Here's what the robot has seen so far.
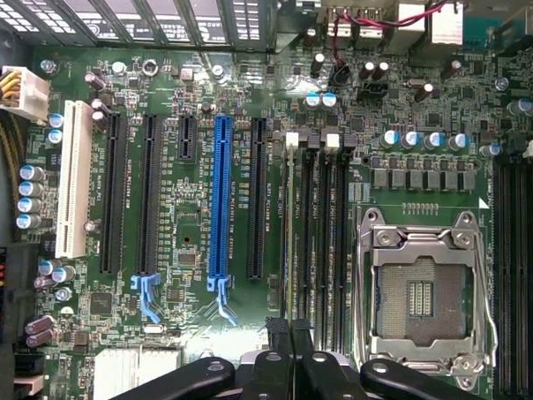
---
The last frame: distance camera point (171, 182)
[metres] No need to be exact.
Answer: approximately 0.20 m
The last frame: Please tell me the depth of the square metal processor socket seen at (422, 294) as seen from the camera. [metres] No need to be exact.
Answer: approximately 0.20 m
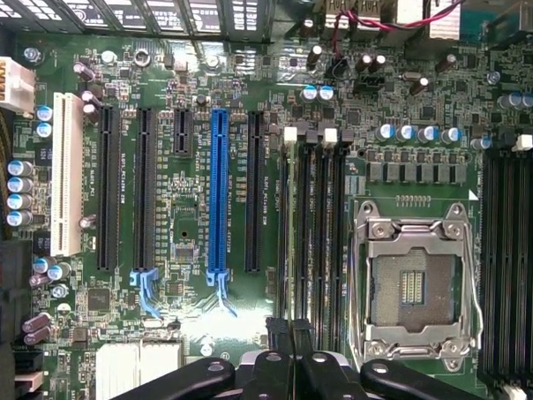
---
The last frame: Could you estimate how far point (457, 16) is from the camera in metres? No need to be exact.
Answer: approximately 0.18 m
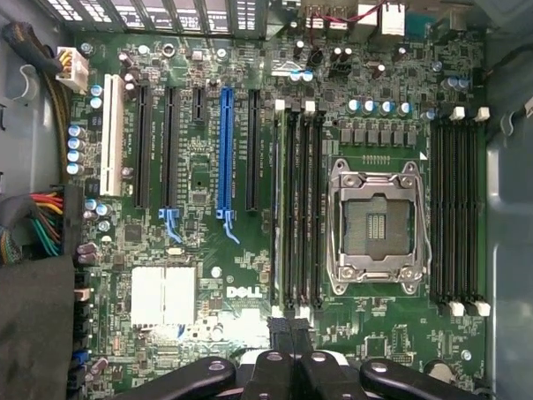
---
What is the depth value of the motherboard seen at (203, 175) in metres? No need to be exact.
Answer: approximately 0.26 m
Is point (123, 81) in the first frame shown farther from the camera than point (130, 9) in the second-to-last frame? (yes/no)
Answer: yes
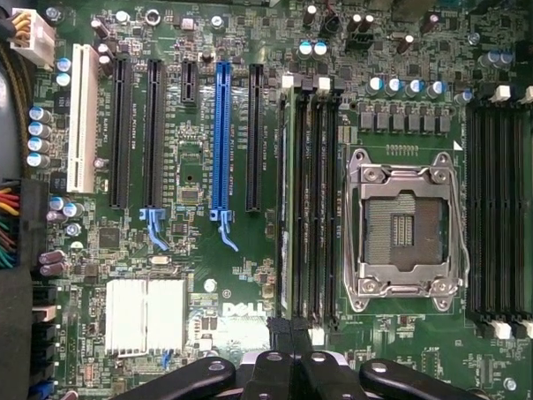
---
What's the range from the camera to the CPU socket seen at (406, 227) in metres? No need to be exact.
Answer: approximately 0.22 m
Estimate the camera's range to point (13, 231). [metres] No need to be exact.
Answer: approximately 0.19 m
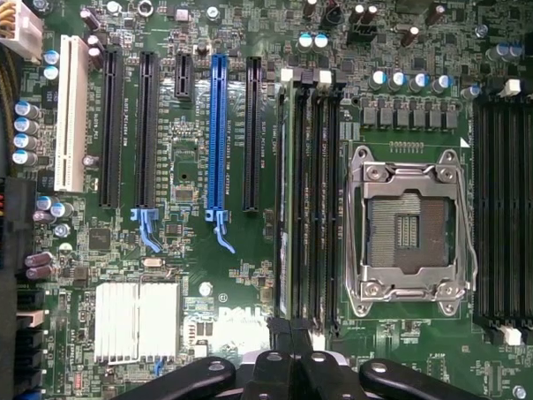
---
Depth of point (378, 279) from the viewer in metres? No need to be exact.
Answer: approximately 0.21 m
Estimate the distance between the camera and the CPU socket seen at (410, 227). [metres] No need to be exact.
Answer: approximately 0.21 m
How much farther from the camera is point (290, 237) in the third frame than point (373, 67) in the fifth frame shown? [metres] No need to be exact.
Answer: 0.05 m
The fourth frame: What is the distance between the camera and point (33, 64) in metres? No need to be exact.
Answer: approximately 0.21 m
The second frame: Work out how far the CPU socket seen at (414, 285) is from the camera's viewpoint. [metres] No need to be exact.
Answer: approximately 0.21 m
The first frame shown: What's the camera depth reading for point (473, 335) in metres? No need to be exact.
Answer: approximately 0.19 m
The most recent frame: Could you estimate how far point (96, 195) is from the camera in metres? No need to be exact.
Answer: approximately 0.20 m
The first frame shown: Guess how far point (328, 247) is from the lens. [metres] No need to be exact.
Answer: approximately 0.20 m
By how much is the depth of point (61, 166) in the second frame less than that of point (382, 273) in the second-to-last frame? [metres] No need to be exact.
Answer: 0.03 m
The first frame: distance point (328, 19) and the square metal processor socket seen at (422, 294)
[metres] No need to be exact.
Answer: approximately 0.16 m
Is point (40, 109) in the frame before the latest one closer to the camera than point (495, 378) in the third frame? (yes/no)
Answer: yes
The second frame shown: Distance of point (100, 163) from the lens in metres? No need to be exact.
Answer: approximately 0.20 m
